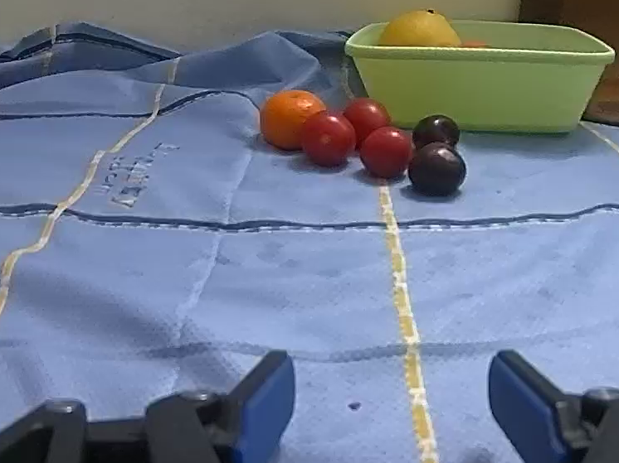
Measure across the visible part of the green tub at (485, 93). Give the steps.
Actual size ≈ 15.5 cm
Opposite edges: (348, 59), (595, 89)
Apparent size = √((595 - 348)² + (89 - 59)²) = 249 px
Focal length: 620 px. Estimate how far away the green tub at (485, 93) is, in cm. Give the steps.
Depth = focal length × actual size / apparent size = 620 × 15.5 / 249 = 38.6 cm
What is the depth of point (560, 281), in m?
0.23
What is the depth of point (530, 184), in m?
0.32
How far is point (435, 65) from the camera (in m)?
0.36
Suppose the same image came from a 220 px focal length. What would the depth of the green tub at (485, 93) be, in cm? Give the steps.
Depth = focal length × actual size / apparent size = 220 × 15.5 / 249 = 13.7 cm
